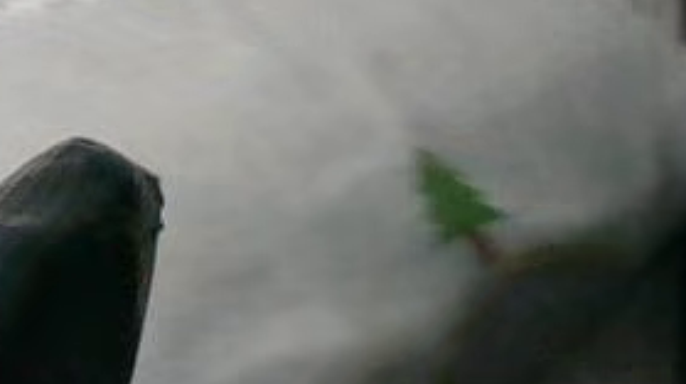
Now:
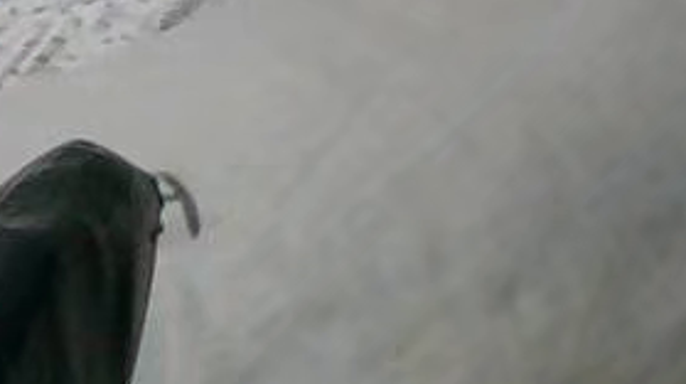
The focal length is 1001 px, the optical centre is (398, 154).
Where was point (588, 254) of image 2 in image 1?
[161, 306]
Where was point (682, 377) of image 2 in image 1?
out of view
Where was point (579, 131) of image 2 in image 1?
[179, 188]
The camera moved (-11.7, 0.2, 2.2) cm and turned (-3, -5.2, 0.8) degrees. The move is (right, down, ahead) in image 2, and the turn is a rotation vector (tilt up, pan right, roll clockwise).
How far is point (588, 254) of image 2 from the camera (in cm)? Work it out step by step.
In image 1: (161, 306)
Lens distortion: small
With the camera's turn undone = (161, 306) rotated by (3, 5.2, -0.8) degrees = (258, 253)
Disparity in x = 258 - 588 = -330 px
Pixels from centre = 258 - 398 = -140 px
Depth = (focal length * move right - pixels from centre * move ahead) / disparity = (1001 * (-11.7) - (-140) * 2.2) / (-330) = (-11711.7 - (-308)) / (-330) = -11403.7 / (-330) = 34.6 cm
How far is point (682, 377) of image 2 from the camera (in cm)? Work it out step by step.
In image 1: out of view, so can't triangulate
Depth ≈ 33.3 cm
